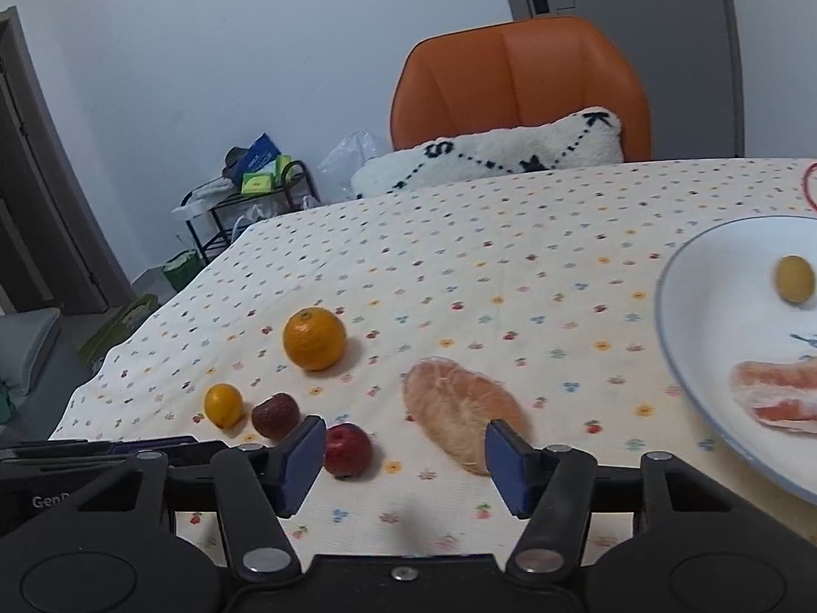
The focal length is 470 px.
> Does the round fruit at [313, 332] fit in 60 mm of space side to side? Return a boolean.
True
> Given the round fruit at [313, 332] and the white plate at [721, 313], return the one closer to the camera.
white plate
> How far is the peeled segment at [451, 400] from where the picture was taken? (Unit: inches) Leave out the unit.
8.2
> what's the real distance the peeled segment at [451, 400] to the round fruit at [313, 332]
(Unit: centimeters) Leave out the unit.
9.8
